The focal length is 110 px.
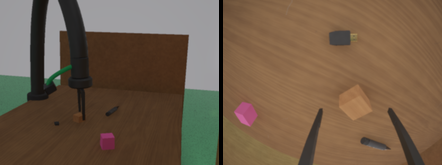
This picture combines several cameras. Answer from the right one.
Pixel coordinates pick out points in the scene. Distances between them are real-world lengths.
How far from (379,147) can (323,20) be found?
0.25m

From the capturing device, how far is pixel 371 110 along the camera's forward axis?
0.12 meters

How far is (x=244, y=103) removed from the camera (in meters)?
0.17

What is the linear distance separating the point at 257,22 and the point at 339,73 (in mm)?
124

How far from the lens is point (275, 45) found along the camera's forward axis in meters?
0.11

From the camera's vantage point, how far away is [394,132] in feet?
0.58

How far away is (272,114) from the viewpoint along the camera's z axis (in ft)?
0.57

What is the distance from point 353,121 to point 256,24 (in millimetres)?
199

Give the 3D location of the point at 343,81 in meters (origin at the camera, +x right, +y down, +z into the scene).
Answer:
(0.013, -0.002, 0.126)

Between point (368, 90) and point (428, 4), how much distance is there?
0.14m

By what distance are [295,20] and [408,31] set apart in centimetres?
12.5

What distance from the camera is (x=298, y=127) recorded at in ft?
0.61

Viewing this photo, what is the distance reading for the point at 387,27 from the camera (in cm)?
9.0

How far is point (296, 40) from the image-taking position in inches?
4.18

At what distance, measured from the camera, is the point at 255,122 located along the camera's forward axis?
0.20m

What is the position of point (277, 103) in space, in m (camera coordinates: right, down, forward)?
(-0.090, 0.033, 0.156)

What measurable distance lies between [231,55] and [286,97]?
126mm

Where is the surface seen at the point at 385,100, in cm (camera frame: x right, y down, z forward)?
(7.5, 2.6, 13.7)
